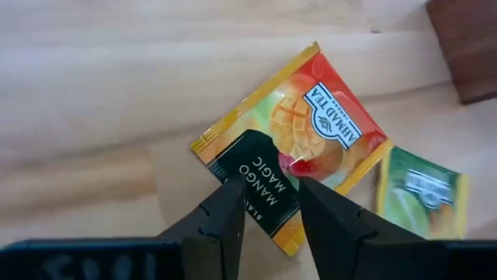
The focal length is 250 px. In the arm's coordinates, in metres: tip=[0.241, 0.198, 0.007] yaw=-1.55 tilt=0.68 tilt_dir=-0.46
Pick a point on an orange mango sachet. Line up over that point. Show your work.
Orange mango sachet: pixel (299, 144)
Spot straight below the gripper: (273, 186)
Gap right in the image ≈ 0.012 m
Gap up in the image ≈ 0.020 m
Image right, in the arm's axes = (cos(yaw), sin(yaw)) = (cos(-1.55), sin(-1.55)) = (0.021, -1.000)
Image up, in the arm's axes = (-sin(yaw), cos(yaw)) = (1.000, 0.021)
Move = gap right × image right + gap up × image up = 0.012 × (0.021, -1.000) + 0.020 × (1.000, 0.021) = (0.020, -0.012) m
Target = tip + move = (0.241, 0.198) + (0.020, -0.012) = (0.261, 0.186) m
Length of the move = √(0.020² + (-0.012)²) = 0.023 m
Already lined up (within 0.02 m)? 0.023 ≥ 0.02, so no
